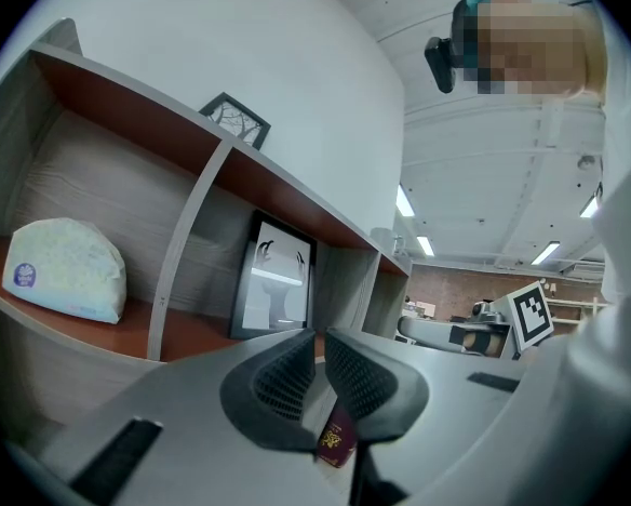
Out of the point at x=237, y=165 and the point at x=269, y=186, the one further from the camera is the point at x=269, y=186.
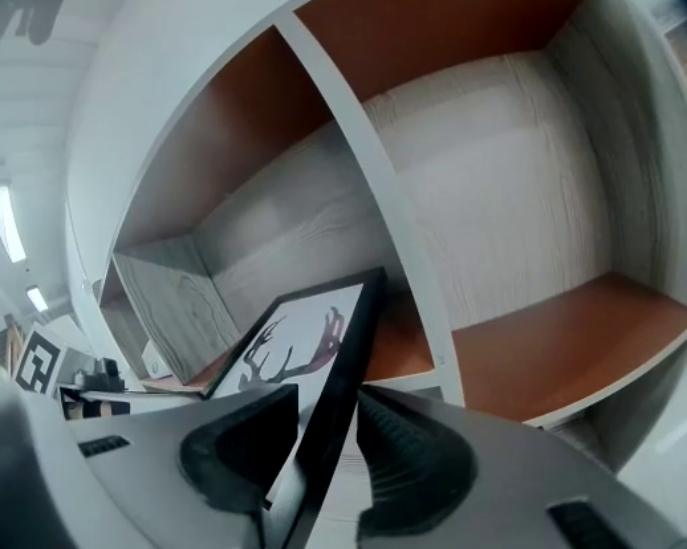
Out of the point at x=484, y=295 and the point at x=474, y=387, the one further from the camera is the point at x=484, y=295.
